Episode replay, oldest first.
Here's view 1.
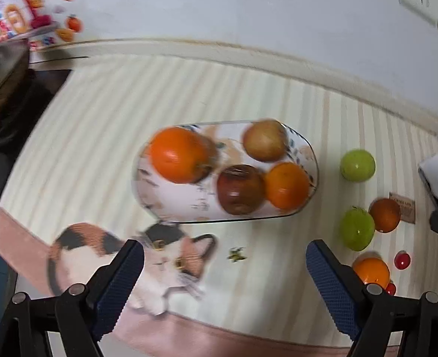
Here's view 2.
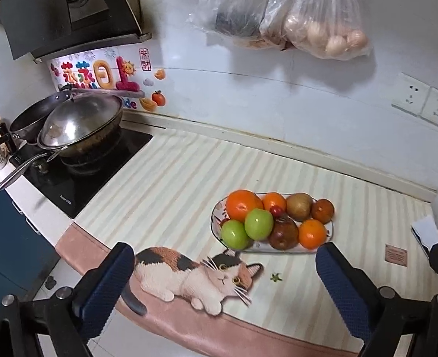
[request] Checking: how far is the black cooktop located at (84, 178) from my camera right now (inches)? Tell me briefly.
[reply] Roughly 25.4 inches.
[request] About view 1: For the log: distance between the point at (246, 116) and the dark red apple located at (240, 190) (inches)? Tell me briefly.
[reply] About 6.9 inches.
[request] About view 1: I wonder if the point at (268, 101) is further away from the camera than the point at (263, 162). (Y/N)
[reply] Y.
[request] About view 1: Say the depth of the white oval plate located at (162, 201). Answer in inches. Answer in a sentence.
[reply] The camera is 12.9 inches from the white oval plate located at (162, 201).
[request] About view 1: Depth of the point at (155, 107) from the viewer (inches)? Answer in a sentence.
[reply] That's 16.3 inches.
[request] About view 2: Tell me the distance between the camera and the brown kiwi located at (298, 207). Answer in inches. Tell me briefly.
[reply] 18.5 inches.
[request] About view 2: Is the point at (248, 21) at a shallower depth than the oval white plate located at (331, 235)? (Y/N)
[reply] Y.
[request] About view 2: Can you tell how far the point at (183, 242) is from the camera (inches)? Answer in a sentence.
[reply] Its depth is about 19.3 inches.
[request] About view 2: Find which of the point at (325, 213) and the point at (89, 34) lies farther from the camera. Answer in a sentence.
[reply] It would be the point at (89, 34).
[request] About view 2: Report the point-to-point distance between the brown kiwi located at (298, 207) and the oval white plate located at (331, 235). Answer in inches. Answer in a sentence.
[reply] It's about 3.9 inches.
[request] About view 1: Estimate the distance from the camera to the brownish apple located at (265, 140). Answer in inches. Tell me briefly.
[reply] 12.0 inches, roughly.
